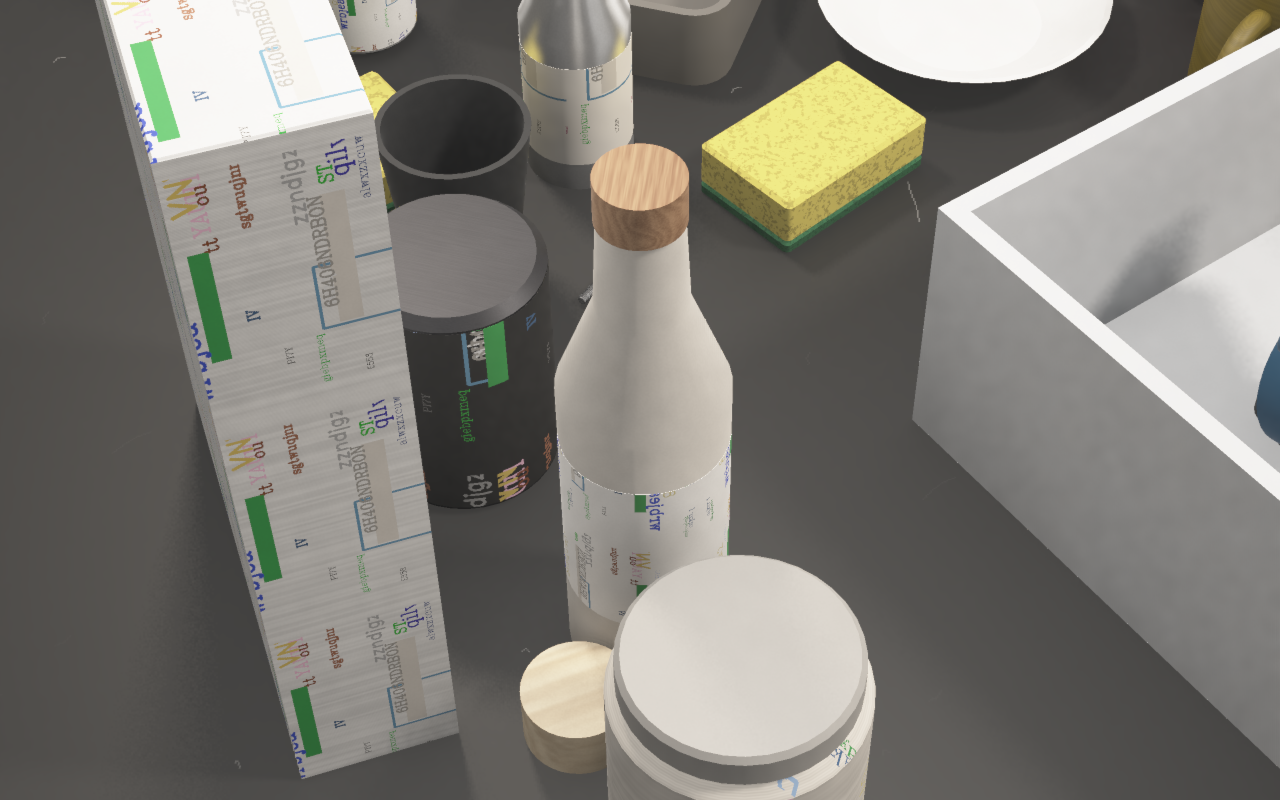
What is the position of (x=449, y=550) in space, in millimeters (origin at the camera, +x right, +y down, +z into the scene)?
(-75, 59, 851)

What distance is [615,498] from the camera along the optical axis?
724 millimetres

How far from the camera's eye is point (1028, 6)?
106.7cm

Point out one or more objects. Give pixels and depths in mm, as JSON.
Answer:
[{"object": "box", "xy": [294, 353], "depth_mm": 624}, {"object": "jar", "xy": [738, 688], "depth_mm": 680}]

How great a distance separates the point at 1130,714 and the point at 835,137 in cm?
30.4

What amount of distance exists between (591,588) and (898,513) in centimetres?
15.1

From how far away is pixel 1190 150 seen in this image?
2.861 ft

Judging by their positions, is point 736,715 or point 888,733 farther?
point 888,733

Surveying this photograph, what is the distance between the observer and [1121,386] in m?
0.755

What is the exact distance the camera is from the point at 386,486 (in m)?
0.680

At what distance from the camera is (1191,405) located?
73.6 cm

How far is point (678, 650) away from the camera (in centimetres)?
69.0

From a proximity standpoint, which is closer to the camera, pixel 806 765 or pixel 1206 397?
pixel 806 765

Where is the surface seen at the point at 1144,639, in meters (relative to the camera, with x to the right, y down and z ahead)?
(0.192, 0.091, 0.817)

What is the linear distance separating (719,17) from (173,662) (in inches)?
15.81

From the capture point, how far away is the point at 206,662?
81.6 centimetres

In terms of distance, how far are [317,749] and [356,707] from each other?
0.082 feet

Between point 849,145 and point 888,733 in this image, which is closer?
point 888,733
